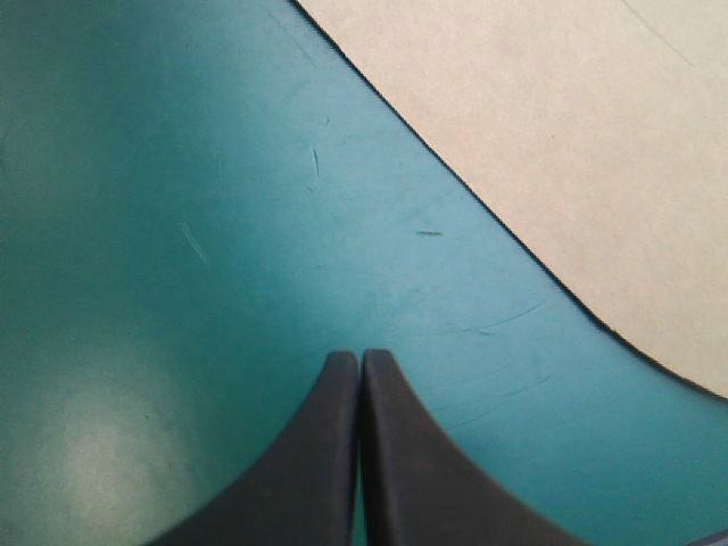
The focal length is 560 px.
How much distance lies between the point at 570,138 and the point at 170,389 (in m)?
0.171

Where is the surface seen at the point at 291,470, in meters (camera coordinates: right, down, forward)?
(-0.009, 0.029, 0.074)

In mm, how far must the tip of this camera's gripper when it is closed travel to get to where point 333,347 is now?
78

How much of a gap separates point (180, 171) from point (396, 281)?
0.090m

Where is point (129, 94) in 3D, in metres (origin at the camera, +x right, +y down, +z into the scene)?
(-0.088, -0.057, 0.216)

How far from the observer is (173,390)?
194mm

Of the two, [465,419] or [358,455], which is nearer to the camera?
[358,455]

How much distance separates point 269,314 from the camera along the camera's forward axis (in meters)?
0.199

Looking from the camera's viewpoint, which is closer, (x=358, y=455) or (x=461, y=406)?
(x=358, y=455)

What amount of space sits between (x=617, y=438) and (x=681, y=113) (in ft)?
0.404

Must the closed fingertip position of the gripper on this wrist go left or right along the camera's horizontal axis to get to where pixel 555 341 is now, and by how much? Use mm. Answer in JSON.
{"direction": "right", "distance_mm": 67}

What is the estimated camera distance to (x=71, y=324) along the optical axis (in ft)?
0.649

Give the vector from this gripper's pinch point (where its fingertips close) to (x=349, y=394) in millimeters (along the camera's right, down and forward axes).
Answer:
(-3, -6, -24)

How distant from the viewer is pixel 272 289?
20.1 cm

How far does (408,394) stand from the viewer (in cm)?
9.6

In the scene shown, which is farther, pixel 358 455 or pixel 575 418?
pixel 575 418

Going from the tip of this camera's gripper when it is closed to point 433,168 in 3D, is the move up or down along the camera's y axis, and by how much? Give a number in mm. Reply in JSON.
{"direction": "up", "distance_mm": 60}

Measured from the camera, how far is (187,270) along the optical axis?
7.96 inches

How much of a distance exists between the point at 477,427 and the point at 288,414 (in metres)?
0.064

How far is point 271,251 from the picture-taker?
20.4 centimetres

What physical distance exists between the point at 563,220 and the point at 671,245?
0.039m

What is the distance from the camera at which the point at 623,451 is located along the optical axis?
0.627 ft

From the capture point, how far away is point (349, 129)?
8.41 inches

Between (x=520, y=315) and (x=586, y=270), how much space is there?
2.9cm

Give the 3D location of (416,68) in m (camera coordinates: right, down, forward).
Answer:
(0.022, -0.068, 0.218)
